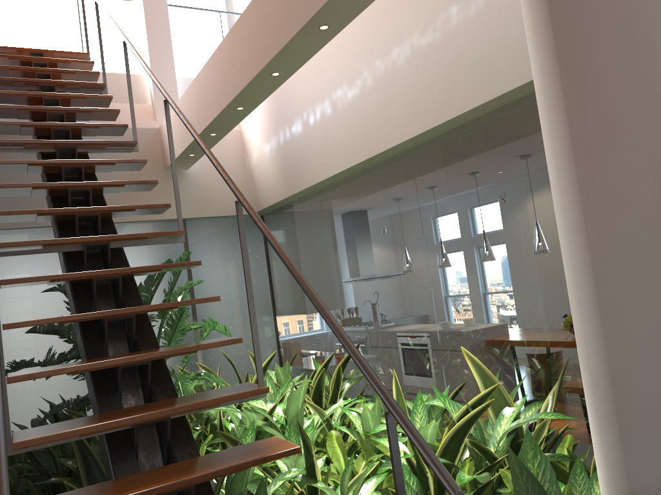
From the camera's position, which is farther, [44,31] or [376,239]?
[44,31]

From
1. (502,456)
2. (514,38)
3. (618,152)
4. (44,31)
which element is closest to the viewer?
(618,152)

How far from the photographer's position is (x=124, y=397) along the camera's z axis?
2.07 metres

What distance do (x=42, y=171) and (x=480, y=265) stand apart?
2.42 metres

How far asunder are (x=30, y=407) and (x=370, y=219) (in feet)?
9.85

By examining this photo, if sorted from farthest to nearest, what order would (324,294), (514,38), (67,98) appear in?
1. (324,294)
2. (67,98)
3. (514,38)

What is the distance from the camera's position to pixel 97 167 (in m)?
3.16

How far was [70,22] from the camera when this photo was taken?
6.17 metres

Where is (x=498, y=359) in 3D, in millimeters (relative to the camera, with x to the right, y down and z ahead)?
(880, 592, 3007)

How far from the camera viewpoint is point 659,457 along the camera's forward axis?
4.25ft

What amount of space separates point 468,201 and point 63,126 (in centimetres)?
242

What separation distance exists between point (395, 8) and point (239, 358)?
11.0 ft

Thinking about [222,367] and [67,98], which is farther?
[222,367]

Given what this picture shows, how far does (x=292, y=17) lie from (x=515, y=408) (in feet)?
6.66

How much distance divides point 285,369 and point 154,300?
1.38m

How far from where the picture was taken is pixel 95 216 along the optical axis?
2741 mm

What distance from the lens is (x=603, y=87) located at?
1.35m

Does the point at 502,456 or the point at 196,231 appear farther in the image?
the point at 196,231

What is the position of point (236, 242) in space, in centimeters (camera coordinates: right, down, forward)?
(-89, -5, 540)

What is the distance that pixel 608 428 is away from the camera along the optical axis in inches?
54.6

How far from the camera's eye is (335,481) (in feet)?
8.30

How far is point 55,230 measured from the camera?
2.76 m

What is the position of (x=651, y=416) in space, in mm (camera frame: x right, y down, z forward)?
(732, 385, 1304)
